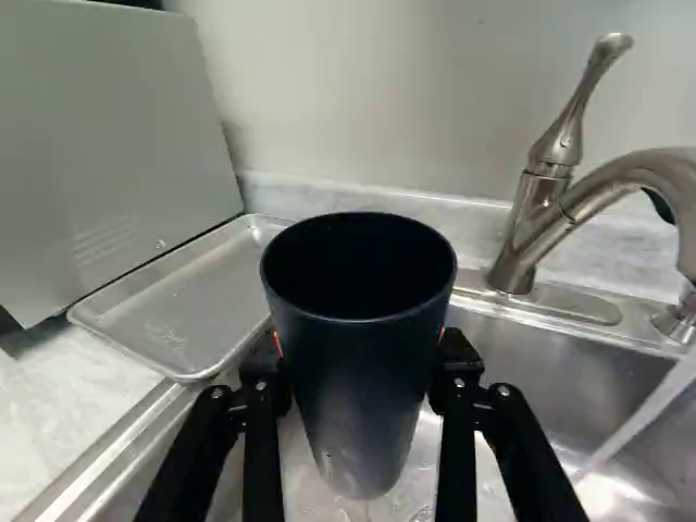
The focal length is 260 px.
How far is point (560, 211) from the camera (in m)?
0.251
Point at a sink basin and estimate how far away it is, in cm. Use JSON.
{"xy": [583, 385], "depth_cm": 31.4}
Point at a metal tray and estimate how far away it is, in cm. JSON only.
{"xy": [182, 314], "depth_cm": 32.9}
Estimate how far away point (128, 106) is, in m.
0.309
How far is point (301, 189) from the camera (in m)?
0.485
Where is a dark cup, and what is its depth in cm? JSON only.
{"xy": [359, 282], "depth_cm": 16.3}
